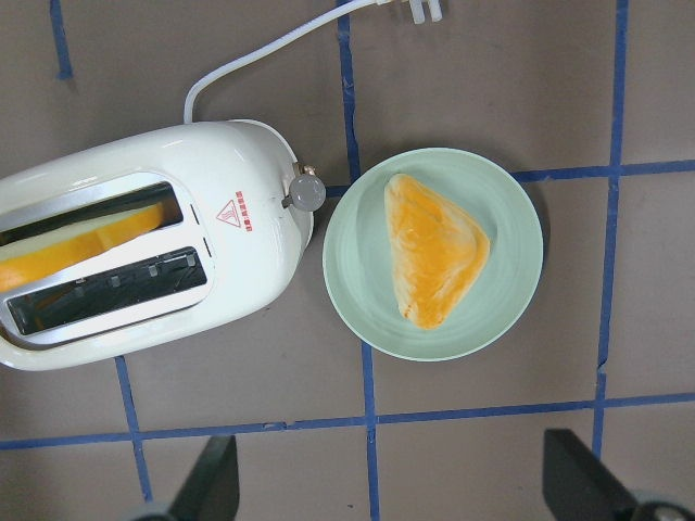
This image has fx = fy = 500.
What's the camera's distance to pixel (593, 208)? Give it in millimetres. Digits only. 467
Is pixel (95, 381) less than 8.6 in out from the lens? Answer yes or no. no
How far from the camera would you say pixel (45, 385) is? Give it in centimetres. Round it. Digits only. 51
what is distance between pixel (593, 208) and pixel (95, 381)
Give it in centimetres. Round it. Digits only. 51
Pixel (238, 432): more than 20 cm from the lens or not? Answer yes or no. yes
